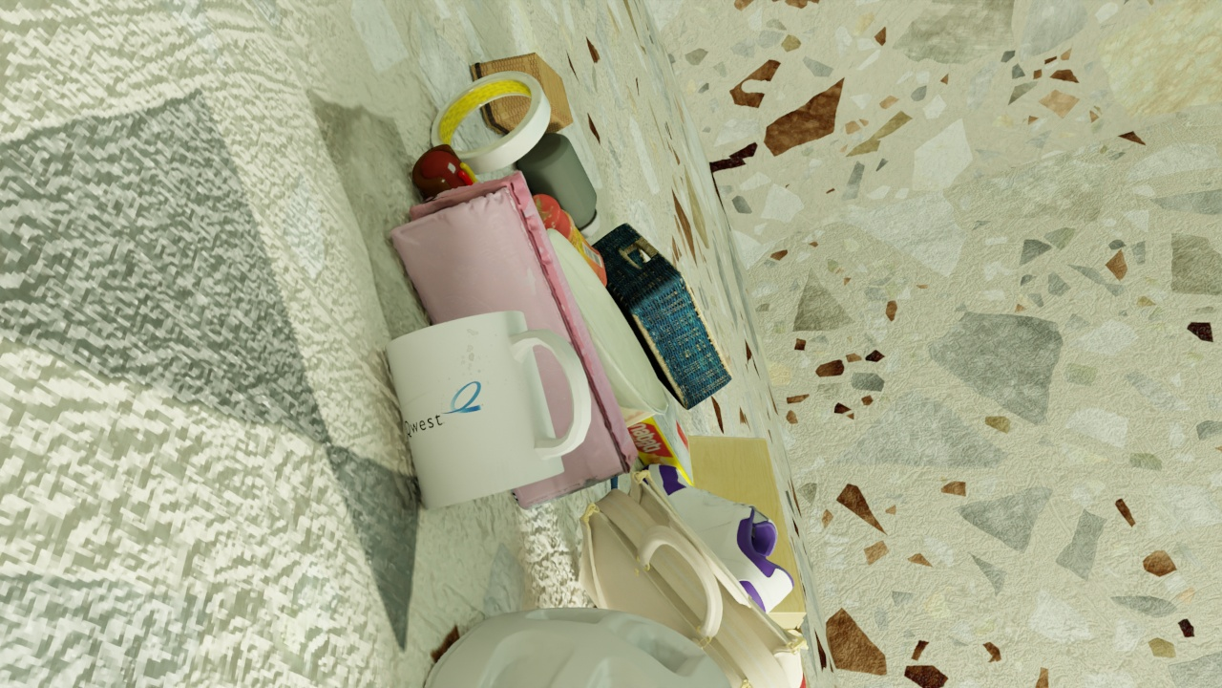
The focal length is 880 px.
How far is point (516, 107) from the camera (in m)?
0.83
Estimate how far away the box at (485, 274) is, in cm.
60.7
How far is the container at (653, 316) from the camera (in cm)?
102.4
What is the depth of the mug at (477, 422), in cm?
50.4
